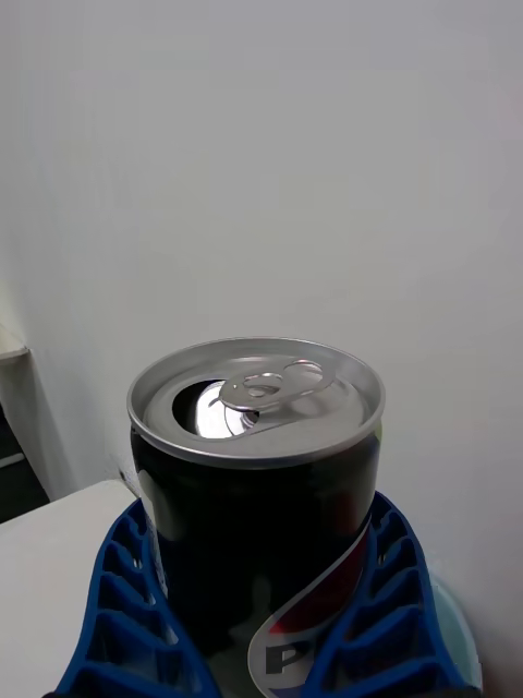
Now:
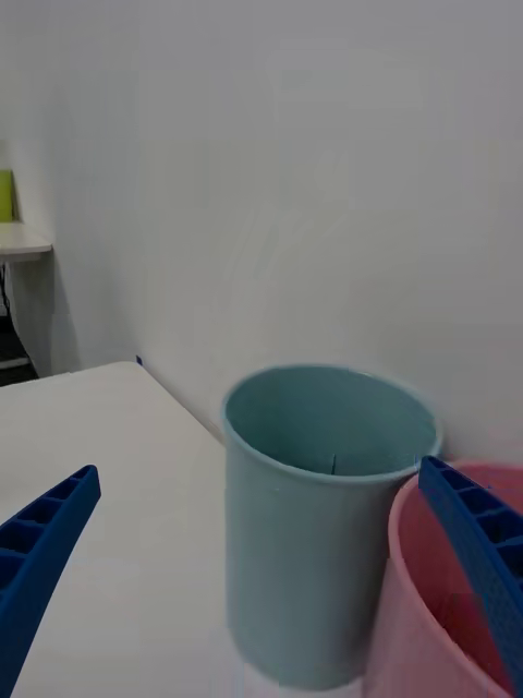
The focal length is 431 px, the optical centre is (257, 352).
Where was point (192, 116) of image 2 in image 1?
[131, 229]
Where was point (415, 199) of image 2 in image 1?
[387, 336]
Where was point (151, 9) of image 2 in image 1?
[78, 125]
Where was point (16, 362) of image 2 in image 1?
[13, 459]
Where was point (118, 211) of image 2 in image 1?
[78, 320]
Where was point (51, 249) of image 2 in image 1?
[27, 351]
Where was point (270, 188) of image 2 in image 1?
[221, 310]
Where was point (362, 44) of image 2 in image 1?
[292, 158]
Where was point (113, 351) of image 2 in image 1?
[97, 460]
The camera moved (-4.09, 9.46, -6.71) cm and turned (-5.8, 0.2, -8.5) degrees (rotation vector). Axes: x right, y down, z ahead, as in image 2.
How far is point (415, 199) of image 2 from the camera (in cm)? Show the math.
Same point in image 1: (387, 336)
Lens distortion: small
Corrected for the turn = (387, 336) rotated by (5.8, -0.2, 8.5) degrees = (390, 312)
Disparity in y = 312 - 199 = 113 px
Pixels from centre = 312 - 352 = -40 px
Depth = (focal length × move down - pixels from centre × move ahead) / disparity = (431 × 9.46 - (-40) × (-6.71)) / 113 = (4077.26 - 268.4) / 113 = 3808.86 / 113 = 33.7 cm
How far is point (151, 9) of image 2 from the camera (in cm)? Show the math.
Same point in image 1: (78, 125)
Lens distortion: too large to triangulate
Depth by eye ≈ 60.7 cm
